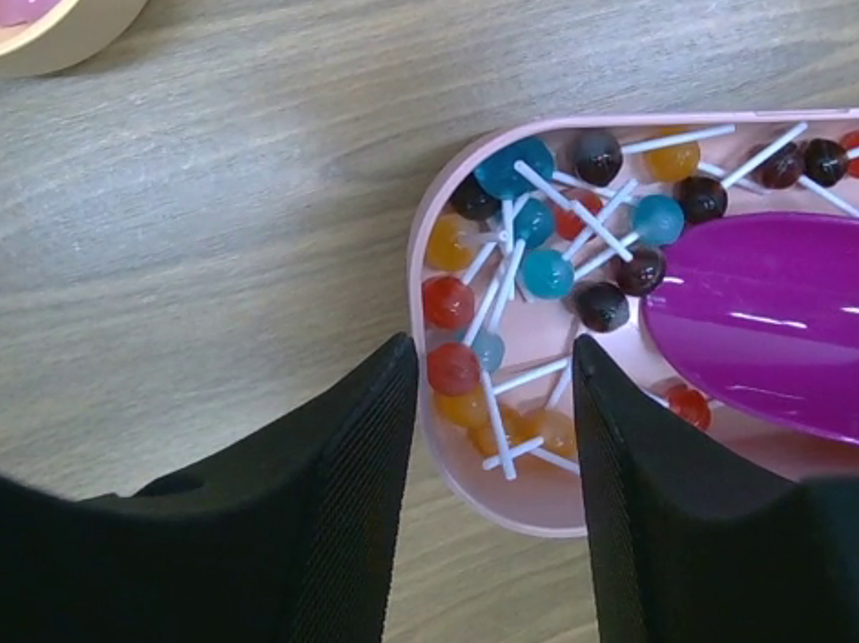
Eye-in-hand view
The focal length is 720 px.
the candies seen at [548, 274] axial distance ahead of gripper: 0.039 m.
